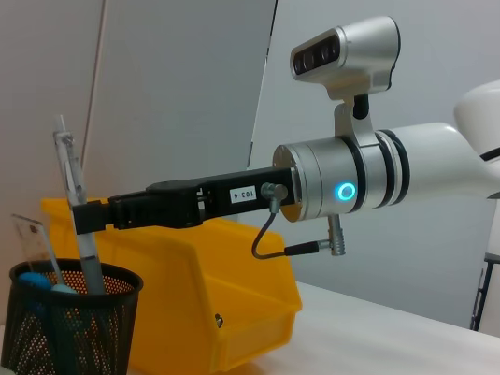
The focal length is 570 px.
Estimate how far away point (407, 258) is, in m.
0.90
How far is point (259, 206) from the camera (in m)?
0.39
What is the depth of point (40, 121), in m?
0.53
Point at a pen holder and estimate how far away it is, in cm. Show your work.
Location: (67, 341)
Endpoints: (4, 331), (130, 343)
Apparent size = √((130 − 4)² + (343 − 331)²) = 127 px
Actual size ≈ 7.8 cm
Distance = focal length × actual size / apparent size = 570 × 7.8 / 127 = 35.0 cm
